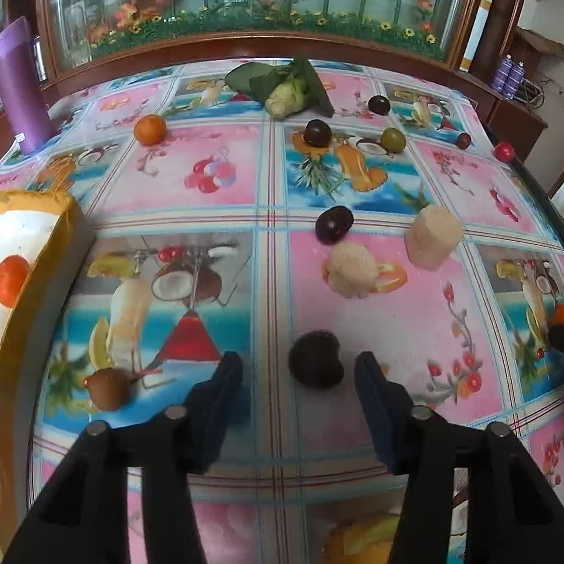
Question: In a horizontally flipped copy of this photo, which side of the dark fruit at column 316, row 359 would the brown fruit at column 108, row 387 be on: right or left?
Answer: right

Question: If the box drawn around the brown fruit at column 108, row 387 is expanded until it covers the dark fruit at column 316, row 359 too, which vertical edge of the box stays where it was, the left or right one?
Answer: left

